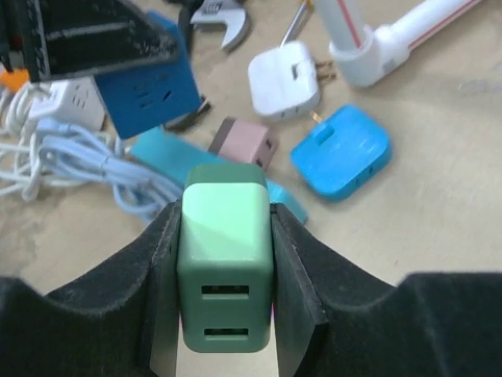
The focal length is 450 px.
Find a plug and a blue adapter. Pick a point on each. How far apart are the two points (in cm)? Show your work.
Plug: pixel (343, 153), depth ~ 32.5 cm
Blue adapter: pixel (149, 94), depth ~ 29.5 cm
Difference in the image plane ~ 13.9 cm
Depth difference = 32.5 - 29.5 = 3.0 cm
Distance = sqrt(difference in the image plane**2 + depth difference**2) = sqrt(13.9**2 + 3.0**2) = 14.2 cm
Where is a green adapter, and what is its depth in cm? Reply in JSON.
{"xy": [226, 250], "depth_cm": 11.5}
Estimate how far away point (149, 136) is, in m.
0.381
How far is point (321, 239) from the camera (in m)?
0.318
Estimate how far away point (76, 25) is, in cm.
24.1
